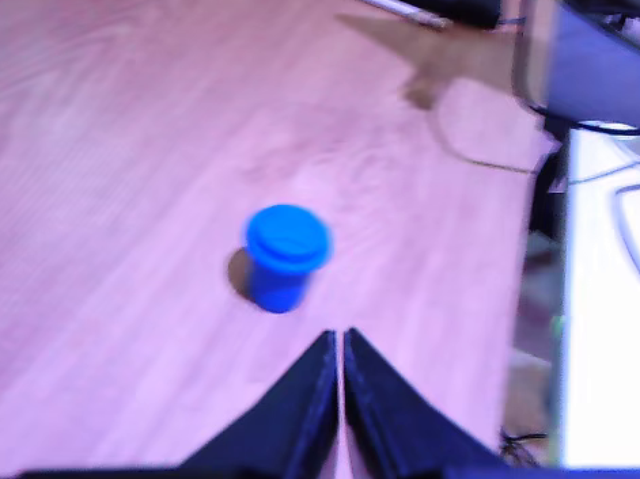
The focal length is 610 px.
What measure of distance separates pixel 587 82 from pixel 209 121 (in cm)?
31.0

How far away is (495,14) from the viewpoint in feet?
1.688

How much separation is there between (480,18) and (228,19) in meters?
0.219

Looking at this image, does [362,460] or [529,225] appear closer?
[362,460]

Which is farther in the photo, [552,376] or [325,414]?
[552,376]

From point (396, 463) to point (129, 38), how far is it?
1.260 feet

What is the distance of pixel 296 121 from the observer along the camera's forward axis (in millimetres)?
377

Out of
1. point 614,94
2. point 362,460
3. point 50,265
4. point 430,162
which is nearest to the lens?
point 362,460

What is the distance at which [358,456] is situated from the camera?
10.1cm

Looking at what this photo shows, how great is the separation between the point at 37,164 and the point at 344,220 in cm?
15.7

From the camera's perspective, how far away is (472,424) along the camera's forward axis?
255mm

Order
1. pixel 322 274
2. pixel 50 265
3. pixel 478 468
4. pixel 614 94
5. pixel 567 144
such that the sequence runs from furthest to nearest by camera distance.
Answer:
pixel 614 94 > pixel 567 144 > pixel 322 274 > pixel 50 265 > pixel 478 468

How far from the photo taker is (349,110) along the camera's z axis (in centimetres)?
39.8

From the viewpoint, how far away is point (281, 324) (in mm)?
269

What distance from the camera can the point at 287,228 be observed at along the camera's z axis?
0.829 feet

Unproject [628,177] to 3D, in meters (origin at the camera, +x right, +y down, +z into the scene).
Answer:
(0.203, -0.041, 0.406)

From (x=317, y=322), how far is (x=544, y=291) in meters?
0.126

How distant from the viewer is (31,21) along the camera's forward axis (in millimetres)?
389

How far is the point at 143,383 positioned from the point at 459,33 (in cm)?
40.5

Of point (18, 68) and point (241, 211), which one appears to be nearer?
point (241, 211)

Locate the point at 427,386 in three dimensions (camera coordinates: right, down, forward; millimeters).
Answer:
(45, 62, 263)

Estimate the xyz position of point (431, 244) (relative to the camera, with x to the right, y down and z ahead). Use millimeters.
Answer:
(59, 3, 325)

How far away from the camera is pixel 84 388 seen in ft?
0.753
